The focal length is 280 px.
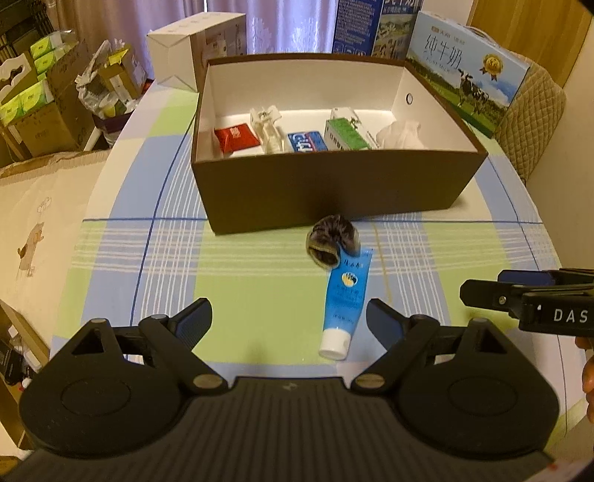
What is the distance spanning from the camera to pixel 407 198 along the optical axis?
0.328m

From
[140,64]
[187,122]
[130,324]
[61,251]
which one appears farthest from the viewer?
[140,64]

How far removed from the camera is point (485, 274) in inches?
12.47

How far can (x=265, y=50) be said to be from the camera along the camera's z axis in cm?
125.0

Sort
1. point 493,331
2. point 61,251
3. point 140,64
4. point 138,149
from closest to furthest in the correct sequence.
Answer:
point 493,331
point 138,149
point 61,251
point 140,64

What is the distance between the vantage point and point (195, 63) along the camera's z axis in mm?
439

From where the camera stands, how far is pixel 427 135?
0.394 metres

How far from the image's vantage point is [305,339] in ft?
0.884

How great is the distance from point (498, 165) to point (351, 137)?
36.3cm

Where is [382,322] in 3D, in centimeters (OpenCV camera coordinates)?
(4.3, 4.0, 11.9)

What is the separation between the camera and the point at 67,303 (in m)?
0.262

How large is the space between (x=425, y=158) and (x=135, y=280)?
0.356 meters

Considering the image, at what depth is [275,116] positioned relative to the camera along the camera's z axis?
384 mm

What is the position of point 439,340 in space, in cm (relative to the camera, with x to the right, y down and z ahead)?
(5.2, 3.6, 8.1)

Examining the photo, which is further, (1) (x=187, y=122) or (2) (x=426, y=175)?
(1) (x=187, y=122)

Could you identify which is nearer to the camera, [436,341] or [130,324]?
[436,341]

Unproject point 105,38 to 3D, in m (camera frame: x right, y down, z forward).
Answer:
(-1.039, -1.115, 0.990)

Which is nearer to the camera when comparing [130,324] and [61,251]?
[130,324]

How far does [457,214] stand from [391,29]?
396 millimetres

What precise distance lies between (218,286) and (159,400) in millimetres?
252

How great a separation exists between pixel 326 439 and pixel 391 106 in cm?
55.8

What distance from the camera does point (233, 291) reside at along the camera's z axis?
0.967 ft

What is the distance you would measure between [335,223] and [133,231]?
25.7cm
